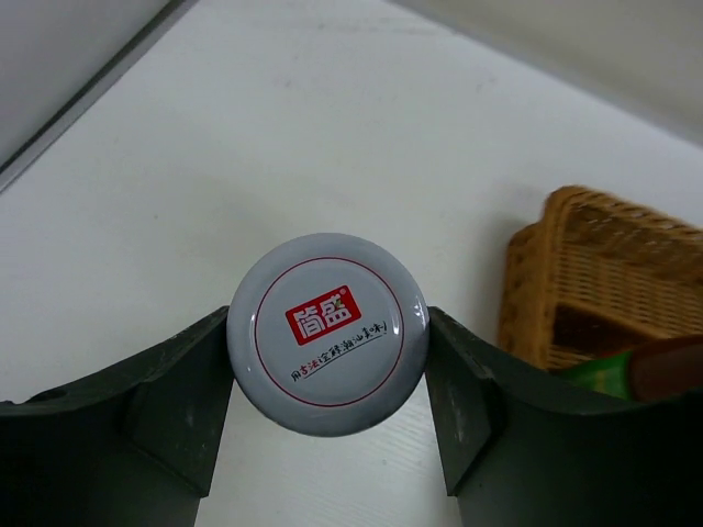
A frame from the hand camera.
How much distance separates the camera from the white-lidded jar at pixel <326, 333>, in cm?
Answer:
13.0
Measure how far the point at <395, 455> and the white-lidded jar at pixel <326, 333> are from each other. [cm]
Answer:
19.4
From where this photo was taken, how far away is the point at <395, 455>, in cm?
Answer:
28.7
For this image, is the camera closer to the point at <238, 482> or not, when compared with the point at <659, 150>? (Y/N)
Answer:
Y.
